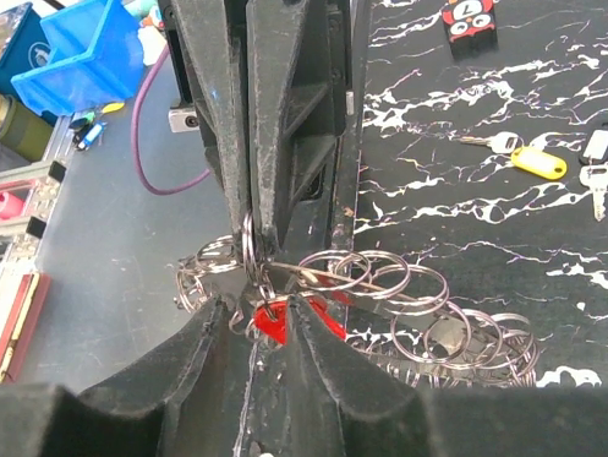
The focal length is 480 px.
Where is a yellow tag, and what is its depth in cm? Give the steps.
Position in the image: (533, 161)
Edges: (513, 152), (564, 172)
Size in the image = sqrt((564 - 513)**2 + (172 - 152)**2) = 55 px
True size ~ 4.8 cm
Depth = focal length * true size / size in the image = 480 * 4.8 / 55 = 41.9 cm
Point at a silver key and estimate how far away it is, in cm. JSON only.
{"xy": [596, 177], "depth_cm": 41.3}
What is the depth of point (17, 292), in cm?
70.7
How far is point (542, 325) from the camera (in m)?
0.39
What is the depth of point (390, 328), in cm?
43.6
